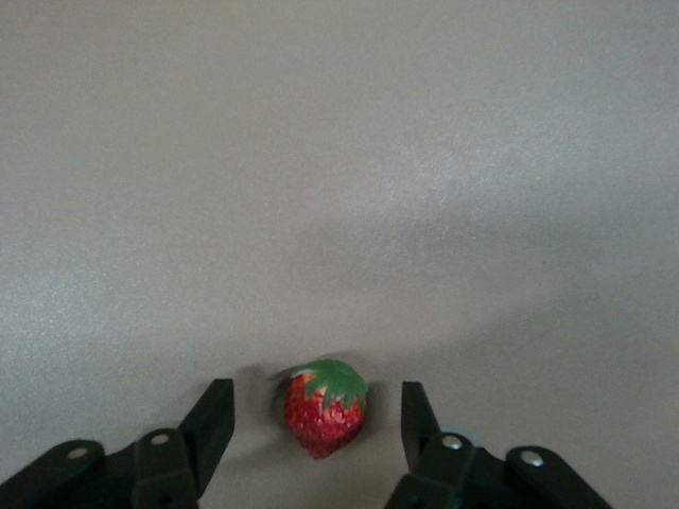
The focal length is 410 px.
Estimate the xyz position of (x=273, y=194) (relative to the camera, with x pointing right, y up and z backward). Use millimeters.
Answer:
(-29, 27, -170)

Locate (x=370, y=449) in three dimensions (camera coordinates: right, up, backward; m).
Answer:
(0.012, -0.078, -0.169)

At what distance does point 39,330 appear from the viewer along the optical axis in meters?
0.15

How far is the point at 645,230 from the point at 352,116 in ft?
0.48

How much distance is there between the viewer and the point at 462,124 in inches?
7.20

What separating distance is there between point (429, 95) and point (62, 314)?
176 mm

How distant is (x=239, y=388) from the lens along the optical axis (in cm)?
16.4

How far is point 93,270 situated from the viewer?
0.522 ft

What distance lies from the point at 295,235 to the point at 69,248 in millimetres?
88

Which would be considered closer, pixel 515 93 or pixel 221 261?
pixel 221 261

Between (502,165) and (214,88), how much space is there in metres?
0.13

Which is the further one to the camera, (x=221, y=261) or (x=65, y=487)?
(x=221, y=261)

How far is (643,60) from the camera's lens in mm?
198

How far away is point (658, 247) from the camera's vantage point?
7.58 inches

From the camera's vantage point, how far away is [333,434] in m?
0.14

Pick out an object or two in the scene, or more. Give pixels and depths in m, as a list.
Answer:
- strawberry (325, 409): 0.143 m

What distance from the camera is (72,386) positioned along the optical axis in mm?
156
